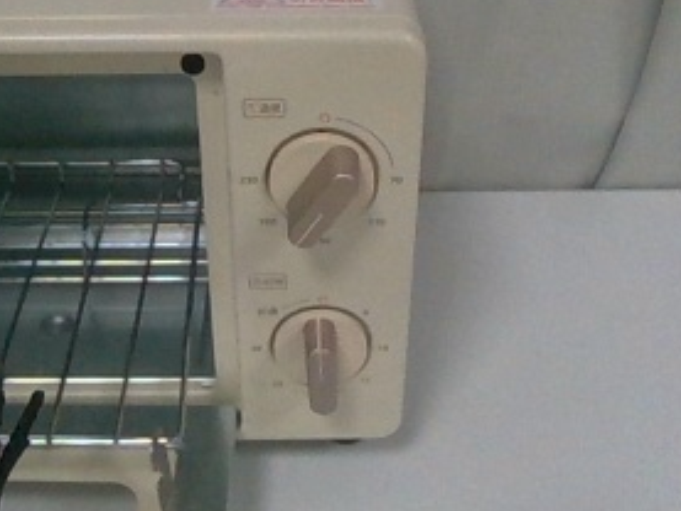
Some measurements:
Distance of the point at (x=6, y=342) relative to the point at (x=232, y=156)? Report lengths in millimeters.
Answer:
168 millimeters
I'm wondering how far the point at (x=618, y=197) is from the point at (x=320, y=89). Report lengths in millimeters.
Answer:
331 millimeters
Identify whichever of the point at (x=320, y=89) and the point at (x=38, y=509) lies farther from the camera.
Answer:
the point at (x=38, y=509)
